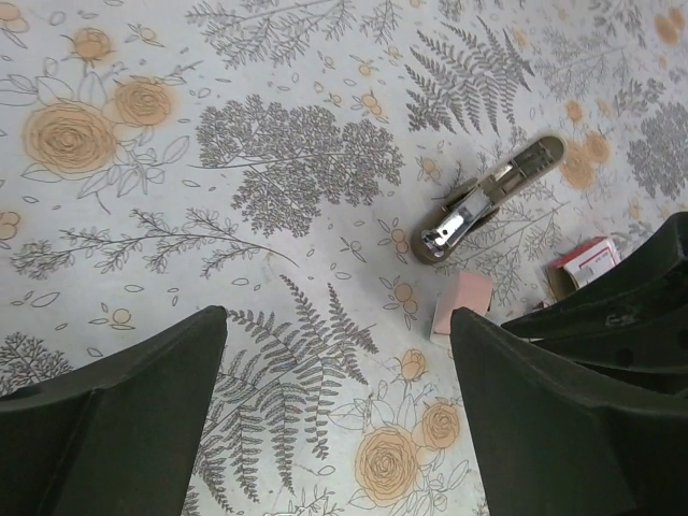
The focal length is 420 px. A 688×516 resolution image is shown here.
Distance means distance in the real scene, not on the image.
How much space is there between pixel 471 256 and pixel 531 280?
55 millimetres

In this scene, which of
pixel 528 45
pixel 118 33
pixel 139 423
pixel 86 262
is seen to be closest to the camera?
pixel 139 423

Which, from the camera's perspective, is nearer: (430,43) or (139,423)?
(139,423)

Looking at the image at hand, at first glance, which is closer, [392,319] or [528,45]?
[392,319]

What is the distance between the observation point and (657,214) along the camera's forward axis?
0.388 meters

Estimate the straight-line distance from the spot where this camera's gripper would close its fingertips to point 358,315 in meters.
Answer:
0.097

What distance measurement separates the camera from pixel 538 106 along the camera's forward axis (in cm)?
35.5

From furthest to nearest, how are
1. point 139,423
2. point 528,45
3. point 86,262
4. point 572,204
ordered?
point 528,45 → point 572,204 → point 86,262 → point 139,423

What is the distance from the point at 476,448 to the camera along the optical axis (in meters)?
0.123

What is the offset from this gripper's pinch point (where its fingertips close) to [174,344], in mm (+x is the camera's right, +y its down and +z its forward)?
(-40, 2, -43)

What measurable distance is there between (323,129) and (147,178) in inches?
4.28

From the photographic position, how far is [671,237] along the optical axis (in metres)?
0.159

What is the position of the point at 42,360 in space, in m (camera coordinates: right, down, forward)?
(-0.133, 0.042, 0.181)

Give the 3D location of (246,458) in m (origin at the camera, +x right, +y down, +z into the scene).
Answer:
(-0.049, 0.096, 0.204)

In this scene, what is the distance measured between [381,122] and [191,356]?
0.217m

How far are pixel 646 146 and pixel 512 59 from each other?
173 millimetres

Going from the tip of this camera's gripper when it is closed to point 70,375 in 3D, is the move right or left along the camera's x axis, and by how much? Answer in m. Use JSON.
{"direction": "left", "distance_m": 0.054}

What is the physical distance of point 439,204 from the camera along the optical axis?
0.938ft

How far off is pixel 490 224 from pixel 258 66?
0.189 metres

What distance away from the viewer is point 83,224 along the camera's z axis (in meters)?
0.199

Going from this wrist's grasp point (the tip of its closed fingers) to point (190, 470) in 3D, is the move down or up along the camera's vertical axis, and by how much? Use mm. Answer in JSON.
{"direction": "down", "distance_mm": 41}

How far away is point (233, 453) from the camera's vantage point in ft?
0.662

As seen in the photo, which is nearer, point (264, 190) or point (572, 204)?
point (264, 190)

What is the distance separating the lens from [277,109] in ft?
0.837

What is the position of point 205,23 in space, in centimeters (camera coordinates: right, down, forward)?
(-8.5, -14.5, 24.9)

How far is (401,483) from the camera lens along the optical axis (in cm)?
23.2

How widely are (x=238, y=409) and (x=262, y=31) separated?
0.744ft
